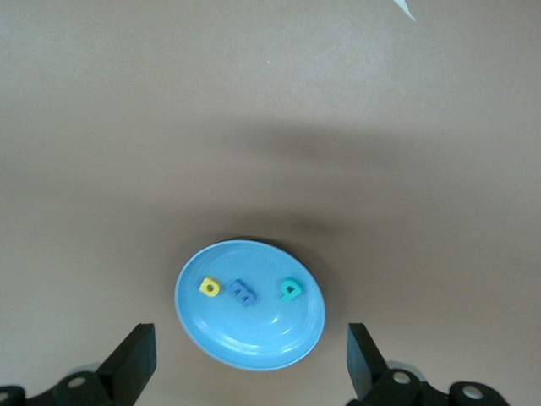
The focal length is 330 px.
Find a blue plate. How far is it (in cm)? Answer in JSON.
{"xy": [250, 306], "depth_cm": 44.7}
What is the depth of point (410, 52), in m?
0.326
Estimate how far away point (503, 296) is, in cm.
38.8
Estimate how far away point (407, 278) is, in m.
0.402
